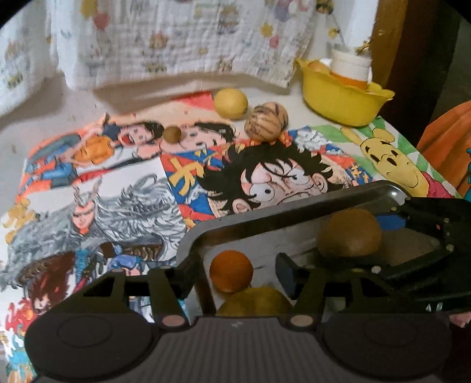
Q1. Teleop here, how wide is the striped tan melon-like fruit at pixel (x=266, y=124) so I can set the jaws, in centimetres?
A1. I'd estimate 5.0 centimeters.

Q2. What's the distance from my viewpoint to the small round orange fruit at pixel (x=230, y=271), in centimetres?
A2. Looks like 15.2 centimeters.

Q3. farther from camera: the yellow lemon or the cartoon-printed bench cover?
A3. The yellow lemon sits farther back.

